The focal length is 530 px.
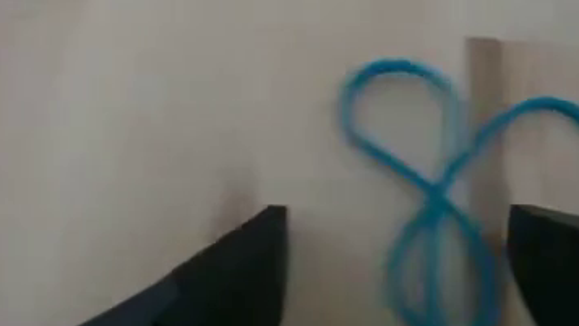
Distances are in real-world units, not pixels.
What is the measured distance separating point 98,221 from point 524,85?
0.098m

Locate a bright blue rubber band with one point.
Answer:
(451, 206)

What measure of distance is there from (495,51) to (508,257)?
0.157 feet

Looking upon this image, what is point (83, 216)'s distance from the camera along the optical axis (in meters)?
0.112

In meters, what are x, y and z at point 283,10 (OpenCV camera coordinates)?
(-0.001, -0.036, 0.121)

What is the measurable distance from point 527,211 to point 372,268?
0.033m

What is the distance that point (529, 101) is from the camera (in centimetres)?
11.5

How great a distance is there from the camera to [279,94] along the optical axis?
0.383ft

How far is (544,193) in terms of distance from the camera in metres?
0.111

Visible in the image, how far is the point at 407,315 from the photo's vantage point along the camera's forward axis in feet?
0.347

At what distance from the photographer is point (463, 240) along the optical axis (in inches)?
4.28

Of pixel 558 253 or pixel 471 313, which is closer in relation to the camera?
pixel 558 253

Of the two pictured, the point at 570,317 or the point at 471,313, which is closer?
the point at 570,317

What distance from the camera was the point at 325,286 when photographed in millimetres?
107

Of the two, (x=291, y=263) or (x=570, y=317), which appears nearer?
(x=570, y=317)

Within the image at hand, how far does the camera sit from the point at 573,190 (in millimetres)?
111

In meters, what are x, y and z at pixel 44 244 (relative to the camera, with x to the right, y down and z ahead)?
(-0.048, 0.016, 0.110)

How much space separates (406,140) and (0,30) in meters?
0.093
